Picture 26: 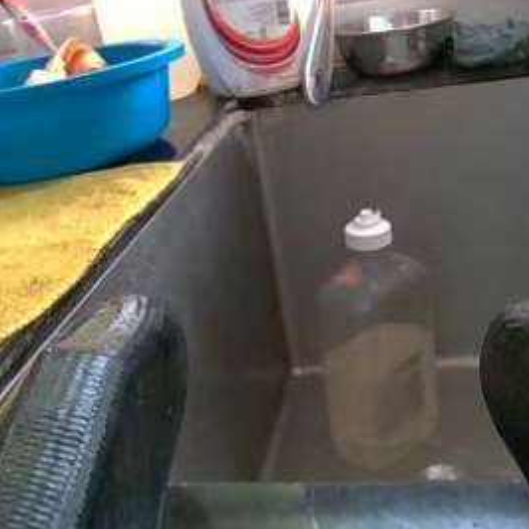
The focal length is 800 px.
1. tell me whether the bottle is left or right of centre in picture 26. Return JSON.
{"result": "right"}
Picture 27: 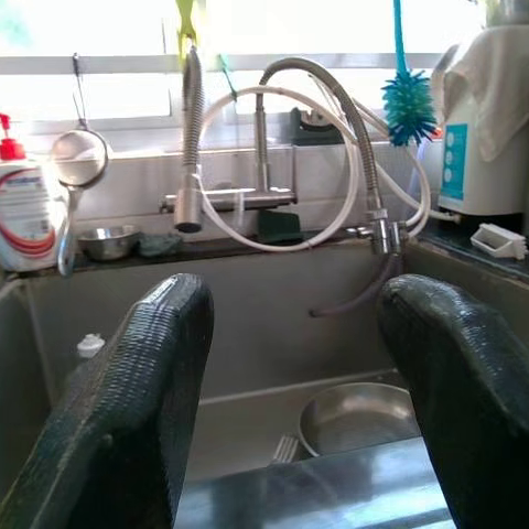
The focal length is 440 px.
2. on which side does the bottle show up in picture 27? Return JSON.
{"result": "left"}
